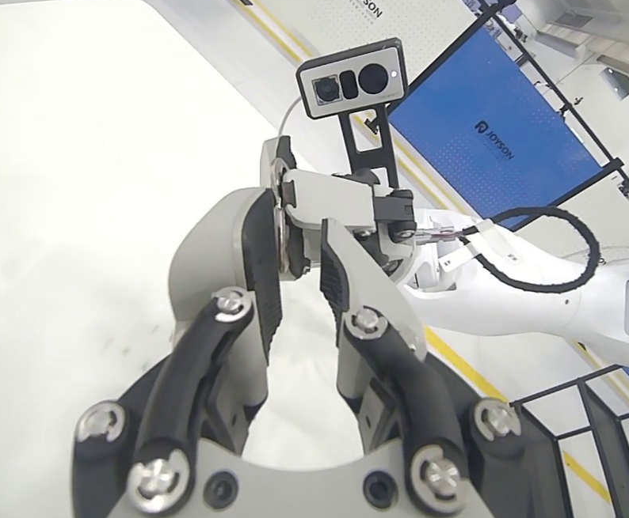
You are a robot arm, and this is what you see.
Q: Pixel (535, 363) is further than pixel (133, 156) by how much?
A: About 2.44 m
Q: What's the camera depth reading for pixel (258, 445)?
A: About 0.31 m
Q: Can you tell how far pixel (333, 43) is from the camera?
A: About 2.77 m
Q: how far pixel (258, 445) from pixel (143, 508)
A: About 0.27 m
